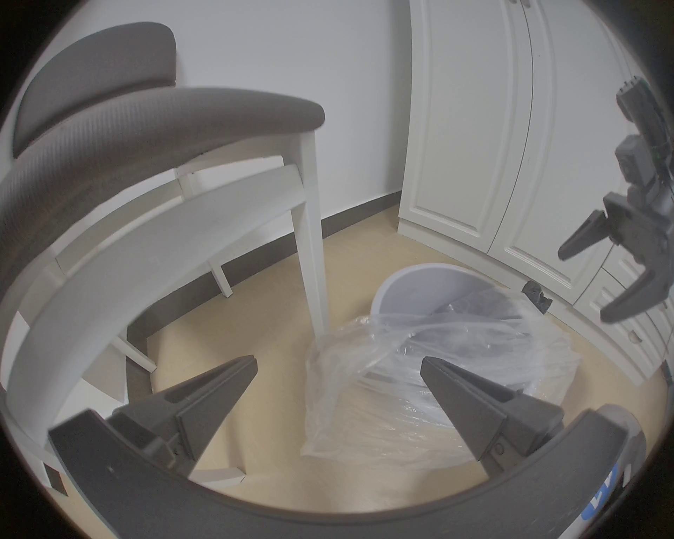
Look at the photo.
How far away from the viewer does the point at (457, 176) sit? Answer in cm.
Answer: 50.9 centimeters
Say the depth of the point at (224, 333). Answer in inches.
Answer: 17.1 inches
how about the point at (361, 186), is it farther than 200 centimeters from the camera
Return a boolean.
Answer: false
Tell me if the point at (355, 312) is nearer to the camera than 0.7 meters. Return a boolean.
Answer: true
